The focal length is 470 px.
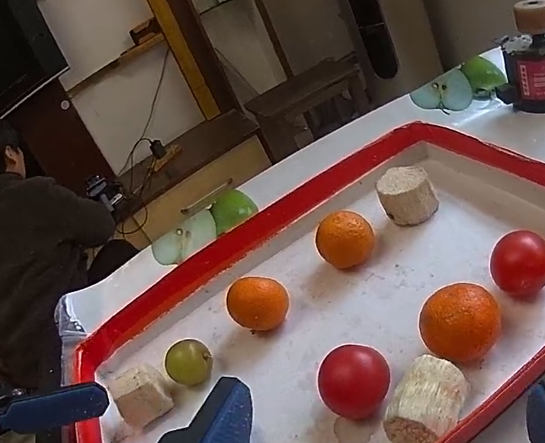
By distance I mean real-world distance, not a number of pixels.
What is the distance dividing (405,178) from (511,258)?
98mm

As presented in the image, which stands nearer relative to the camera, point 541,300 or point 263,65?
point 541,300

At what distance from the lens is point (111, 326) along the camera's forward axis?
306 mm

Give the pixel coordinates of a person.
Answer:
[17,255]

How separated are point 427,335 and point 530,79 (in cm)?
24.9

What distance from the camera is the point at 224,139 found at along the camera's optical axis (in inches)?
74.69

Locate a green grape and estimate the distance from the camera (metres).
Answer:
(188,362), 0.251 metres

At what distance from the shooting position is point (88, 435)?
0.772 feet

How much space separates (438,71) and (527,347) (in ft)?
6.730

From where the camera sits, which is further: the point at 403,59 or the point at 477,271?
the point at 403,59

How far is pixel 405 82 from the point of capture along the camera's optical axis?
1.945 metres

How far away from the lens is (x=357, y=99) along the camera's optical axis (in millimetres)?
1613

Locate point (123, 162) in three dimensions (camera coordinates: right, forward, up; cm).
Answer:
(-71.0, 212.1, 27.7)

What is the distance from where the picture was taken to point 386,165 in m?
0.340

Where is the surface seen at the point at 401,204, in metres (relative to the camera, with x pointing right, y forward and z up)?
(0.077, 0.275, 0.011)

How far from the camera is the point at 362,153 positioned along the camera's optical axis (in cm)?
33.4

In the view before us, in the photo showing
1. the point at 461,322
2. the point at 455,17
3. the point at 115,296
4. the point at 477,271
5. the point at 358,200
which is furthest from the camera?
the point at 455,17

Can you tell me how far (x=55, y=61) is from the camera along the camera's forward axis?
69.68 inches

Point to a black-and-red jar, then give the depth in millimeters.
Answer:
[540,72], 313 millimeters

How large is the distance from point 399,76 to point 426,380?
195.4cm
